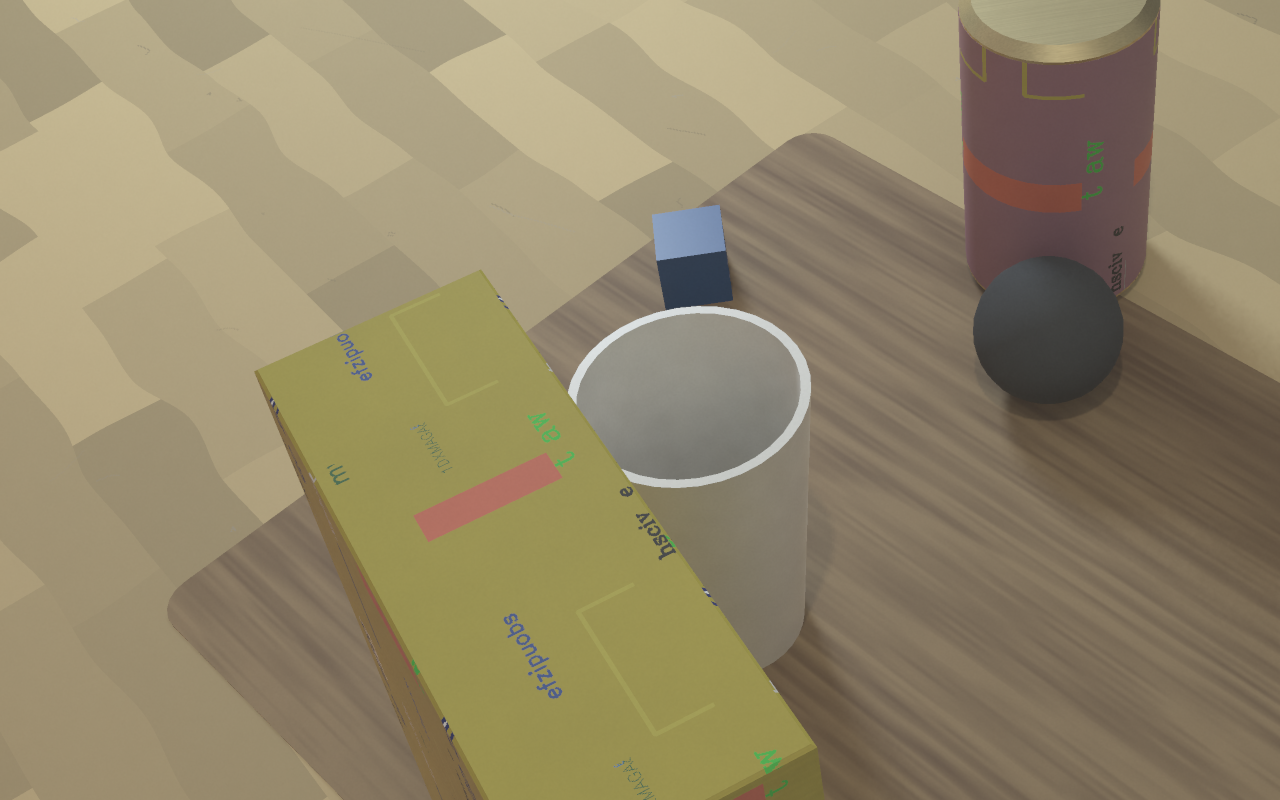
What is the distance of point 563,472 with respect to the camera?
409 millimetres

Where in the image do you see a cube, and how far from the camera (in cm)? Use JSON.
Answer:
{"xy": [692, 257], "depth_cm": 73.3}

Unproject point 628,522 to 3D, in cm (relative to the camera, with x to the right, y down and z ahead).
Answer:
(-0.2, 2.5, 39.7)

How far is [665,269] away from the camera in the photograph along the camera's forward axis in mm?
737

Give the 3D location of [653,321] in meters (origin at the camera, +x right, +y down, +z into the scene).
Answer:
(0.004, -0.024, 0.595)

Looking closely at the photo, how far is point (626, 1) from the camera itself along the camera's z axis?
89.3 cm

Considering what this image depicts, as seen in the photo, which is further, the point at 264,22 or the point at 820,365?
the point at 264,22

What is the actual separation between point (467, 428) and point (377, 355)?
0.03 m

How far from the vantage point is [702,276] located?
74.0cm

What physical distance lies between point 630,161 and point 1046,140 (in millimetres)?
211

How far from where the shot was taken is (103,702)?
0.66 m

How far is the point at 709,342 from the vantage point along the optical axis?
1.973ft

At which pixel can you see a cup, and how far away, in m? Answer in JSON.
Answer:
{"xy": [708, 423], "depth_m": 0.624}

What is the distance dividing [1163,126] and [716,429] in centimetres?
27.0

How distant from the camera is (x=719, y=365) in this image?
60.7 centimetres

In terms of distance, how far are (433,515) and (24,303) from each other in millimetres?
460

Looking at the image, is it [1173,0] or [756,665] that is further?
[1173,0]

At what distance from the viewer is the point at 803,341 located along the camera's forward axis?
730 millimetres

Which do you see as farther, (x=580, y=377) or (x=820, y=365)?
(x=820, y=365)
